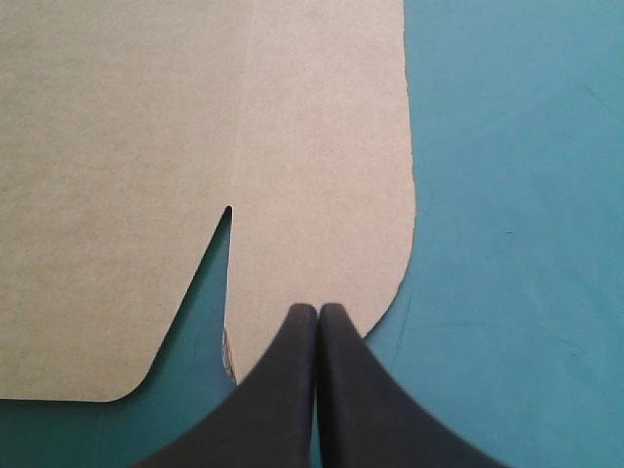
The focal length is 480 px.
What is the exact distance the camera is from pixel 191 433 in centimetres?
6.7

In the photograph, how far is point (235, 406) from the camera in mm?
75

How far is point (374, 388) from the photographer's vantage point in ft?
0.265

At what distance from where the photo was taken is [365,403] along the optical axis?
7.6 cm

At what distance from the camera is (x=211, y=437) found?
0.065 meters

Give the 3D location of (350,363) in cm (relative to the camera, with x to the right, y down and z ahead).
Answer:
(0.7, 2.8, 8.9)

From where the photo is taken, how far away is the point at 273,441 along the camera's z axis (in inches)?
2.54

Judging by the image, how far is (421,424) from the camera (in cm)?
7.1

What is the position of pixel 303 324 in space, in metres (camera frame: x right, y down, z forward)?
(-0.002, 0.024, 0.104)

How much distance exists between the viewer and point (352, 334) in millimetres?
101

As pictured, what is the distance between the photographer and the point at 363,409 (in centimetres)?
7.5

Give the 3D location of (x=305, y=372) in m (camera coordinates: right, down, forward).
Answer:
(-0.001, 0.029, 0.086)
